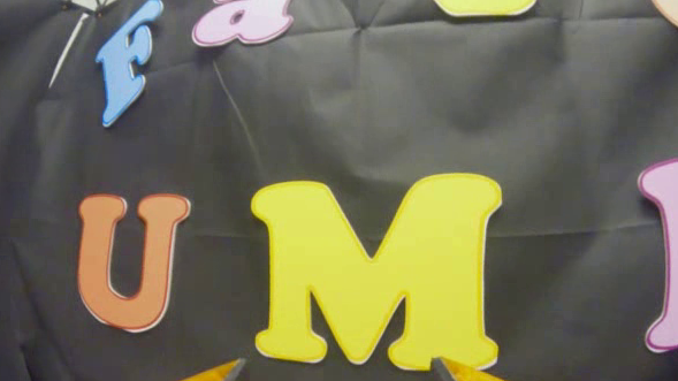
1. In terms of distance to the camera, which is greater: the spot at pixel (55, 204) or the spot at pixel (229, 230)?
The spot at pixel (55, 204).
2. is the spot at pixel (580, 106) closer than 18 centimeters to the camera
No.
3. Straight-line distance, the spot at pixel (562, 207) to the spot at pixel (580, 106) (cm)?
17.0 centimeters.
